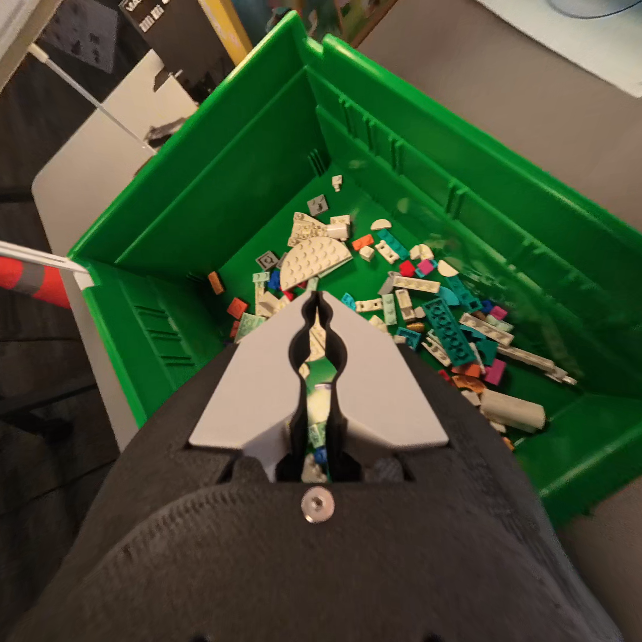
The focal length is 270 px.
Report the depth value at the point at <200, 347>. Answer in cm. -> about 21.4 cm
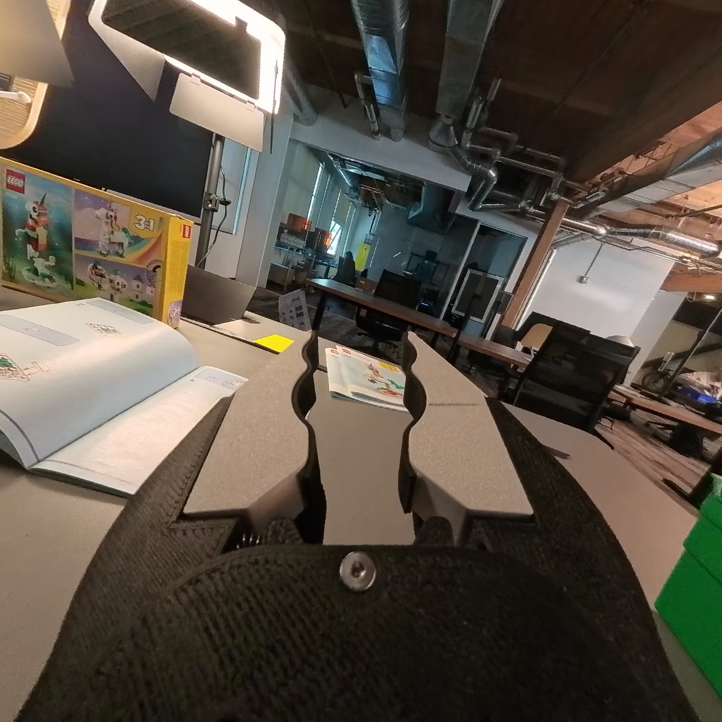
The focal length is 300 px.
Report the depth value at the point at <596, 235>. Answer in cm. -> about 464.9 cm
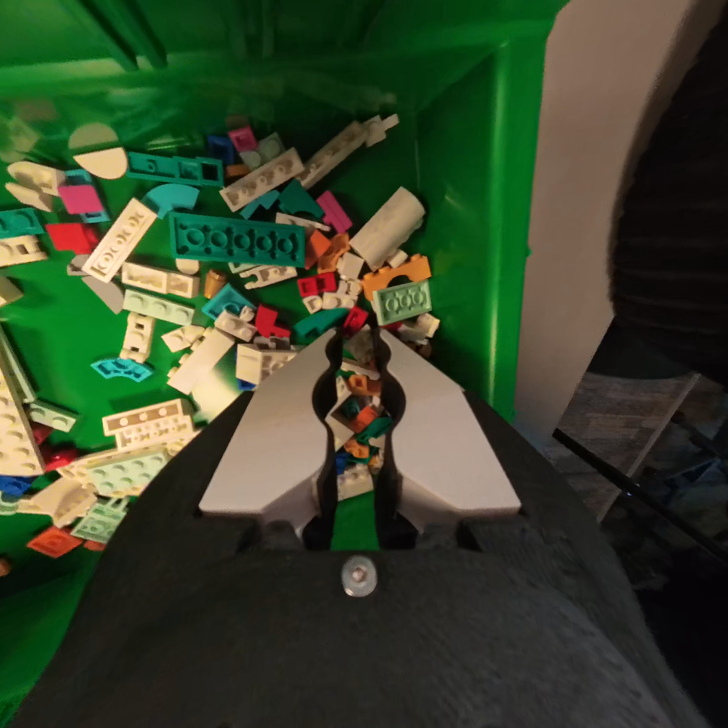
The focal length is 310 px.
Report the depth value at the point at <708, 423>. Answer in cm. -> about 190.2 cm
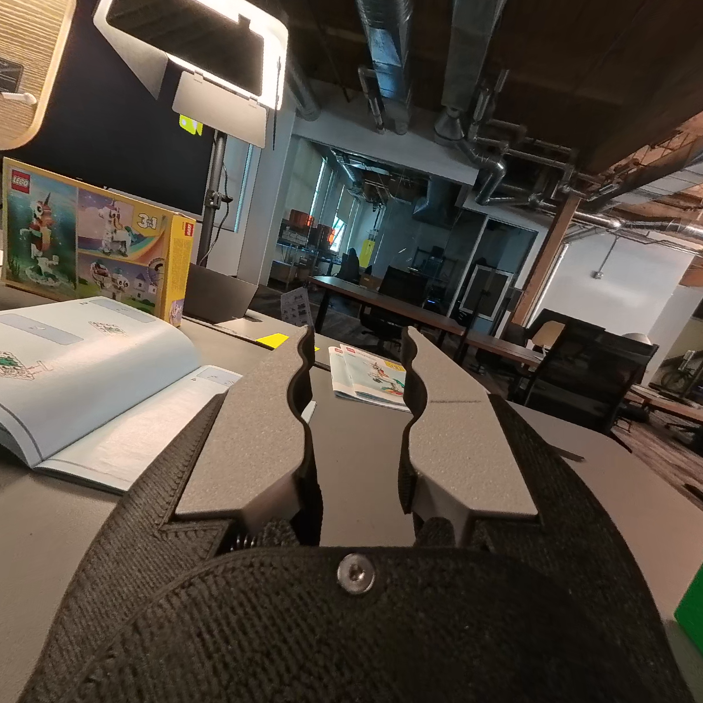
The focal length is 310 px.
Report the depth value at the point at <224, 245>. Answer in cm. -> about 482.1 cm
